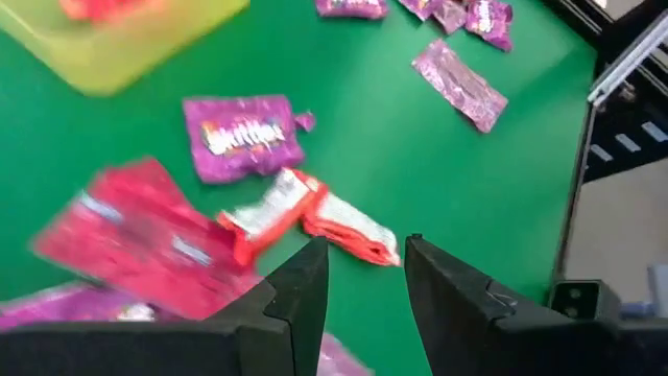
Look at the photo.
(1) Which vertical line of a 3x3 composition grid lies farther from the reddish-pink packet at (x=146, y=242): left or right?
Solution: right
(2) In image pixel coordinates, with x growing rightward, does the reddish-pink packet at (x=146, y=242) have a larger x value than the orange-and-white packet at (x=312, y=217)?
Solution: no
